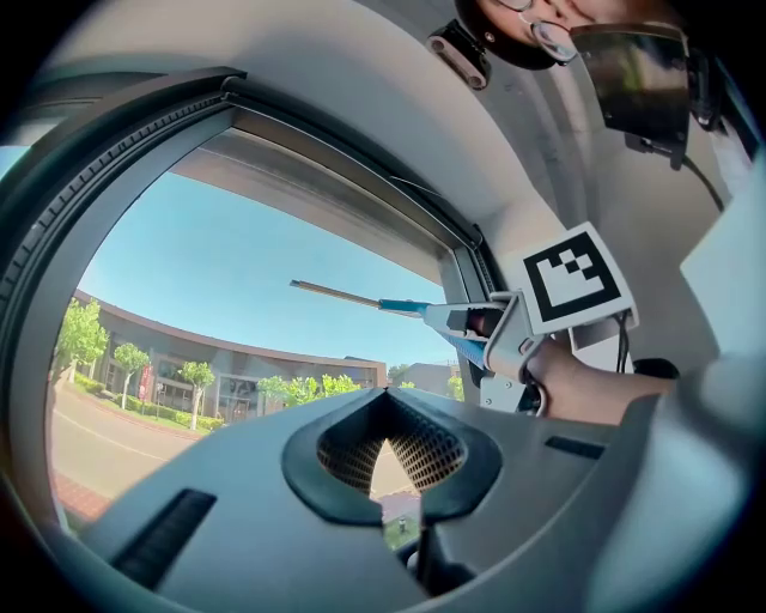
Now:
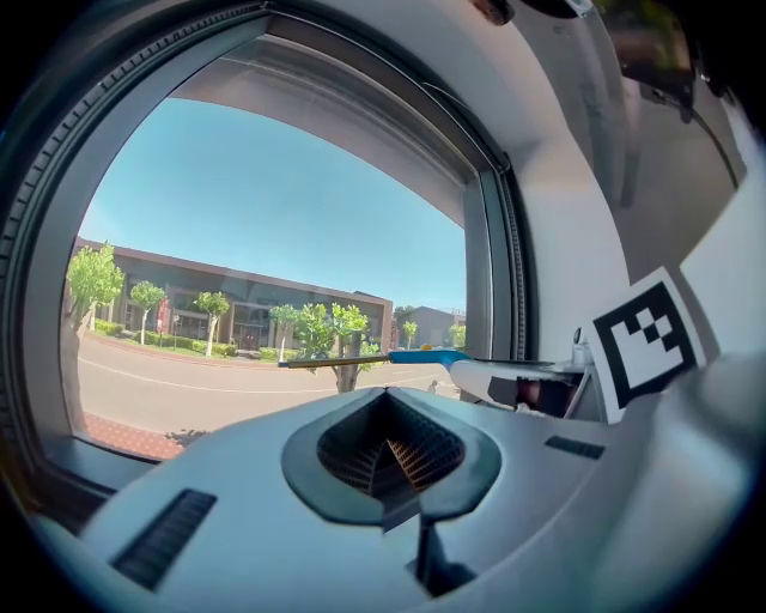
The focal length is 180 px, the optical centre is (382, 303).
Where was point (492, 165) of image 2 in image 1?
[465, 243]
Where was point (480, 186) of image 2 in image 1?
[455, 261]
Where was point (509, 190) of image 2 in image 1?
[485, 263]
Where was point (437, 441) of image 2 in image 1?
on the gripper
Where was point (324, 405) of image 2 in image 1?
on the gripper
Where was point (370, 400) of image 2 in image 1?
on the gripper
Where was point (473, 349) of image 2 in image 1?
hidden
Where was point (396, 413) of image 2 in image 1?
on the gripper
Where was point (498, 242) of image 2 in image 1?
hidden
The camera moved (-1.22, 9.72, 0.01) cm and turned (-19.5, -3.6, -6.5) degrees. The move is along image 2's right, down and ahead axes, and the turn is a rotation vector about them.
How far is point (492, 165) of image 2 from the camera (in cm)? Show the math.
Match in image 1: (465, 243)
Lens distortion: too large to triangulate
Depth ≈ 43.7 cm
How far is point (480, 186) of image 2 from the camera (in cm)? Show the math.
Match in image 1: (455, 261)
Lens distortion: too large to triangulate
Depth ≈ 50.7 cm
